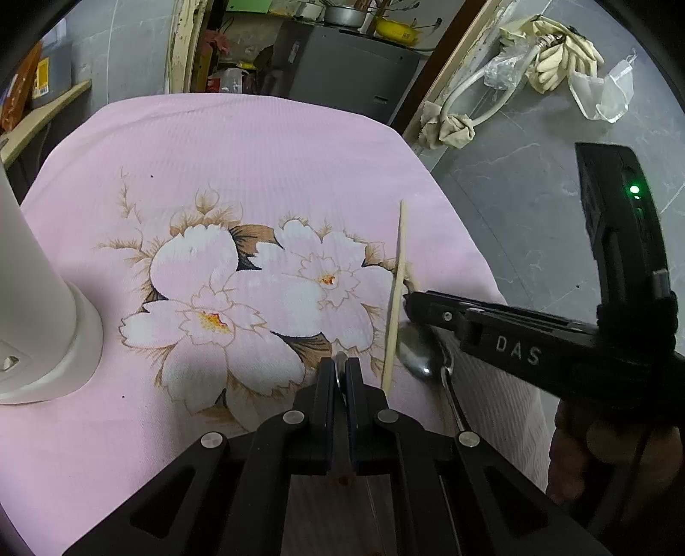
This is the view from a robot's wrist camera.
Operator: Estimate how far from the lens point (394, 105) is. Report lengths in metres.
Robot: ~0.94 metres
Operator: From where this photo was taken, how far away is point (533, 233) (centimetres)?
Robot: ~53 centimetres
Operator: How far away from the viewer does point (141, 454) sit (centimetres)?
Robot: ~8 centimetres
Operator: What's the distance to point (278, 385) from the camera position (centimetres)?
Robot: ~12 centimetres
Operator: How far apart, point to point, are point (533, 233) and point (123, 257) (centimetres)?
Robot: ~77 centimetres
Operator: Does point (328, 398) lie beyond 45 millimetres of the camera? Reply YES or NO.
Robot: YES
